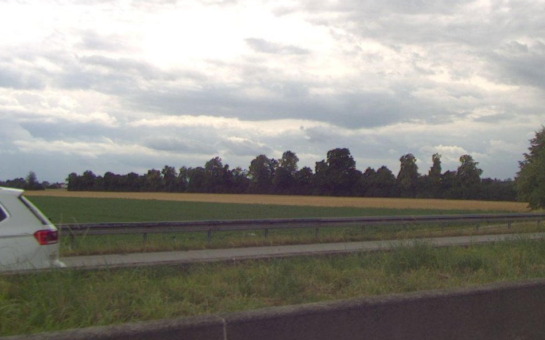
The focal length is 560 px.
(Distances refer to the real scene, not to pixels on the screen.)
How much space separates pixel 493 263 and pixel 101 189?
4.31m

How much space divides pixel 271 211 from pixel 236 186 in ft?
1.88

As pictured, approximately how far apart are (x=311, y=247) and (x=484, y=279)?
68.0 inches

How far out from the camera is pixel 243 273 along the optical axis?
13.0 feet

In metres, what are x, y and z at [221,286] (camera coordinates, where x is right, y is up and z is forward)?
(-0.33, -0.71, 3.58)

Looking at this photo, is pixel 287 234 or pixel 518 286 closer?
pixel 518 286

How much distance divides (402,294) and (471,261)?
175 centimetres

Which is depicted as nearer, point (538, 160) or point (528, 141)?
point (538, 160)

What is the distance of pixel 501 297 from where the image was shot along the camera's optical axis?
3649mm

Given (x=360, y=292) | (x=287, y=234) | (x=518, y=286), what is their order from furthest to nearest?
(x=287, y=234) > (x=518, y=286) > (x=360, y=292)

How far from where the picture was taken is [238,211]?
7088 mm

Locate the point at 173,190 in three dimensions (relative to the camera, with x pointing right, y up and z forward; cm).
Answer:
(-119, -23, 679)

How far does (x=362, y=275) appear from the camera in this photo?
4093 mm

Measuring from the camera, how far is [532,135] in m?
53.9

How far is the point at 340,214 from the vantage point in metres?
19.3

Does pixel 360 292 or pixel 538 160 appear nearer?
pixel 360 292

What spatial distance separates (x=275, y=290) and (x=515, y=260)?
2.53m

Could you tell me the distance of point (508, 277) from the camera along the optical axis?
3.87m

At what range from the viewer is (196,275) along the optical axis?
3.98 m

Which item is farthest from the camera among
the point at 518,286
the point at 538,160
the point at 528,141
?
the point at 528,141

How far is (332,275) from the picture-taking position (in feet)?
13.1

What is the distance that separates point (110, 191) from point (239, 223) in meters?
1.57

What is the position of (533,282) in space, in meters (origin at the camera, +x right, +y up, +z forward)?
(1.78, -0.74, 3.84)
